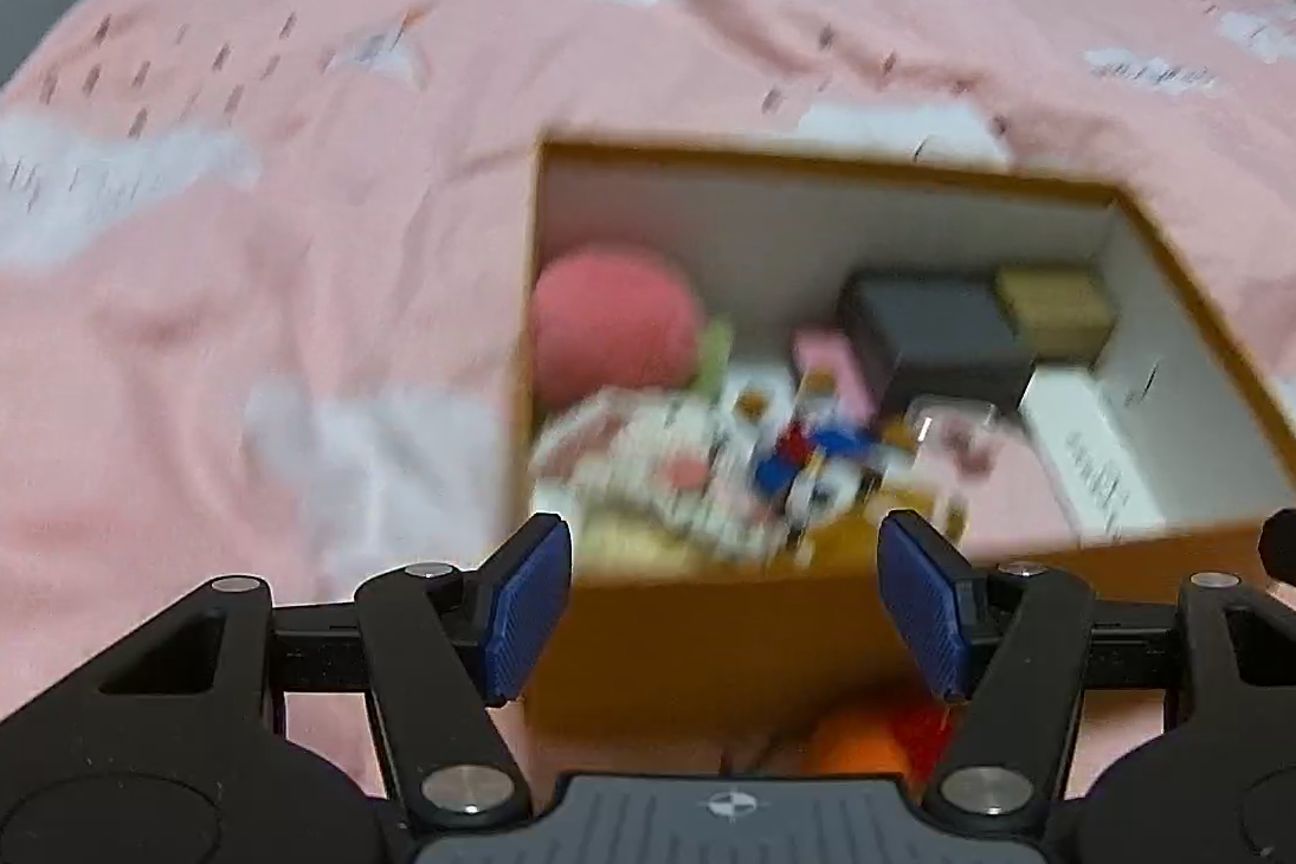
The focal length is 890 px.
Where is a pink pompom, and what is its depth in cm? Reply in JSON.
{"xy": [610, 314], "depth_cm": 35.8}
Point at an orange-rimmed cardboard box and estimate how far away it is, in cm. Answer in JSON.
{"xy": [1169, 442], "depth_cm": 37.6}
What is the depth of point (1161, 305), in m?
0.390
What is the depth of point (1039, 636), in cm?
8.6
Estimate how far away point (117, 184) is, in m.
0.442
